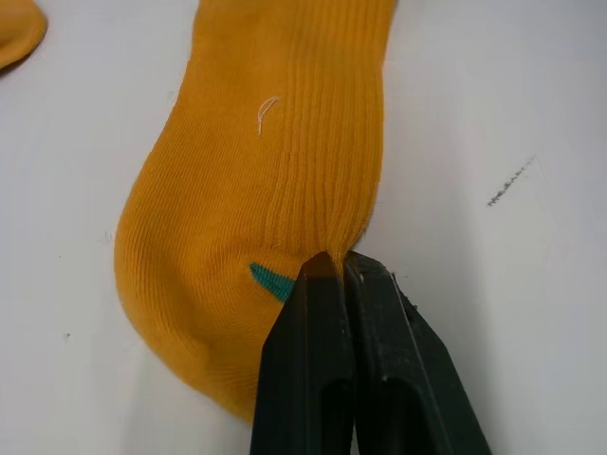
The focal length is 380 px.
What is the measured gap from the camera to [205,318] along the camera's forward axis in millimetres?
93

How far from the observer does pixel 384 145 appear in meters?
0.108

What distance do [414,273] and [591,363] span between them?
0.040m

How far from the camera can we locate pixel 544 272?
8.8cm

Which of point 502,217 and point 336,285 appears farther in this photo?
point 502,217

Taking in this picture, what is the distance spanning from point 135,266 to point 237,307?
1.17 inches

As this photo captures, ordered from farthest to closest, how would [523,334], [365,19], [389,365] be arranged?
[365,19]
[523,334]
[389,365]

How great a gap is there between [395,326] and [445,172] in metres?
0.055

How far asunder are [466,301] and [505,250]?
0.017 m

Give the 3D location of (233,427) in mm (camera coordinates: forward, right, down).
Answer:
(81, -15, 44)

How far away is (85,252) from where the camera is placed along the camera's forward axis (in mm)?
116

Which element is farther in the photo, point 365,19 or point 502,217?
point 365,19

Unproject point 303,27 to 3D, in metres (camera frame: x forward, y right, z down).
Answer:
(0.129, 0.001, -0.069)

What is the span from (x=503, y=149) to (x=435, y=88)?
0.028 meters

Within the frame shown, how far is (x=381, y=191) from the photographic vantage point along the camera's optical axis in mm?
102

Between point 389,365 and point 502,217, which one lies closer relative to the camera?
point 389,365

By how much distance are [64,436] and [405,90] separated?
134 millimetres

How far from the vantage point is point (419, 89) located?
0.380ft

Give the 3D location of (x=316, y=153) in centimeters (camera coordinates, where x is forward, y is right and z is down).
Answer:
(10.7, 0.4, -2.1)

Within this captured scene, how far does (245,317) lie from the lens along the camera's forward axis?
9.3cm

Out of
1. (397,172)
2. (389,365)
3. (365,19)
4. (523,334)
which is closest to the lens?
(389,365)

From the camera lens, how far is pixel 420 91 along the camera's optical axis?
0.115 meters

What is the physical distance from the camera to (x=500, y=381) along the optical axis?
3.12 inches
